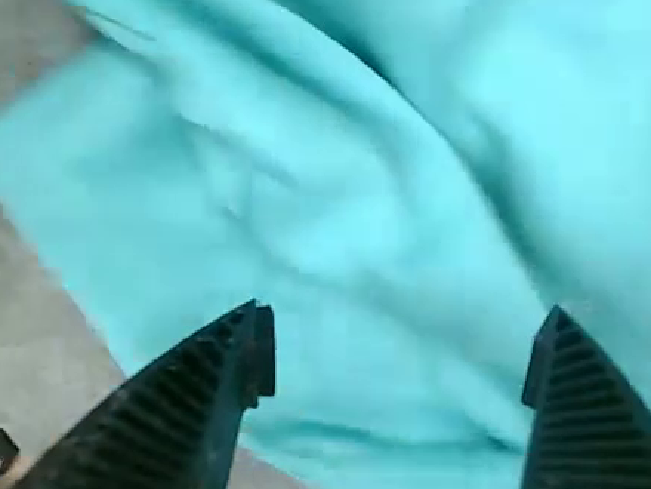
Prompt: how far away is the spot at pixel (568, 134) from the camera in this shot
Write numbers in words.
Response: nineteen centimetres

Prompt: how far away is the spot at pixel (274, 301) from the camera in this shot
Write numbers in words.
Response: twenty-two centimetres

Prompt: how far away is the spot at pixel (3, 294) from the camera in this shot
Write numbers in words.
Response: twenty-two centimetres

